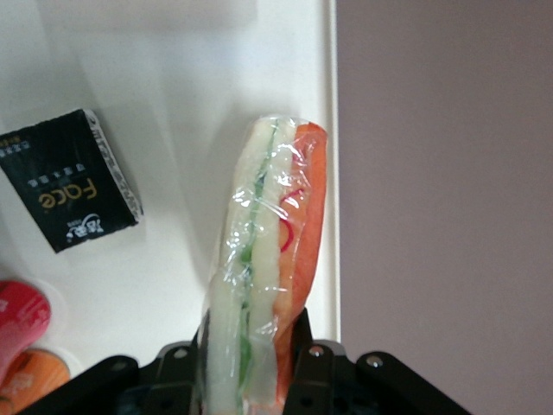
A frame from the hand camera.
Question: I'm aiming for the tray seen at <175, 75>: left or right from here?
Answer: left

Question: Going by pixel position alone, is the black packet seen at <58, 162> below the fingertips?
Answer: nope

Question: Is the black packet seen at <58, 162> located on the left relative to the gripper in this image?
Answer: yep

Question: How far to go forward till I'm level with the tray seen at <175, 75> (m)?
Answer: approx. 0.070 m

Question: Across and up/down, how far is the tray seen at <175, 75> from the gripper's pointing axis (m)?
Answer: 0.056 m left, 0.129 m up

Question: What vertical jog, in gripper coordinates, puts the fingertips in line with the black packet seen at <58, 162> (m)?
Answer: 0.075 m up

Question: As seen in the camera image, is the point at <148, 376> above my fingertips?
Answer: nope

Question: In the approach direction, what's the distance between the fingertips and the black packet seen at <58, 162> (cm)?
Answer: approx. 3.9 cm

